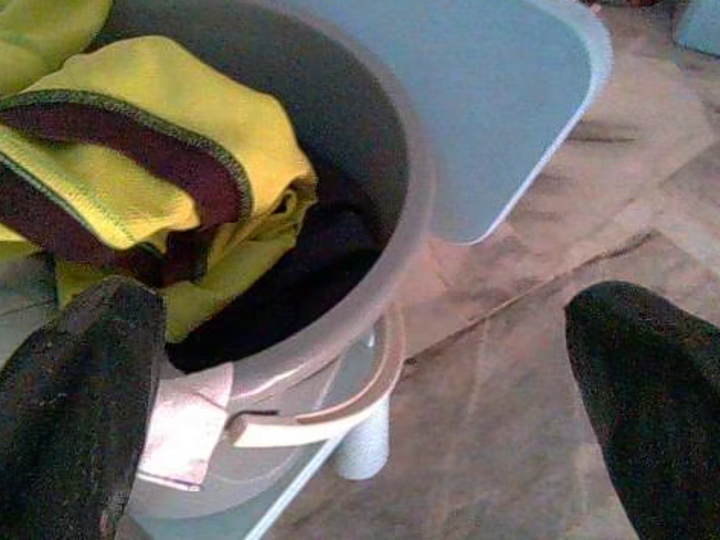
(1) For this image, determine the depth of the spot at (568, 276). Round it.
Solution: 43 inches
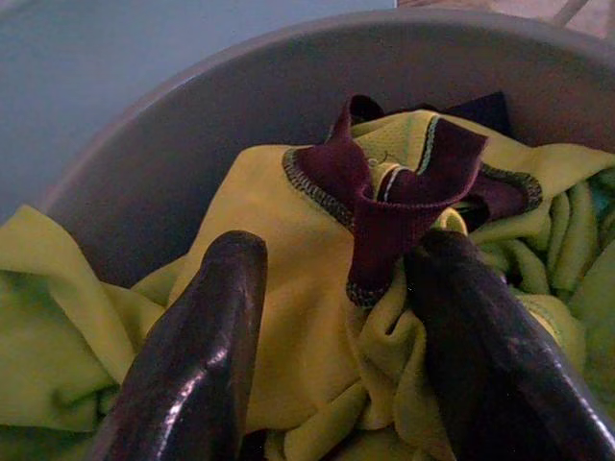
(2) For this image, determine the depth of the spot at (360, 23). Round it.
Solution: 9 inches
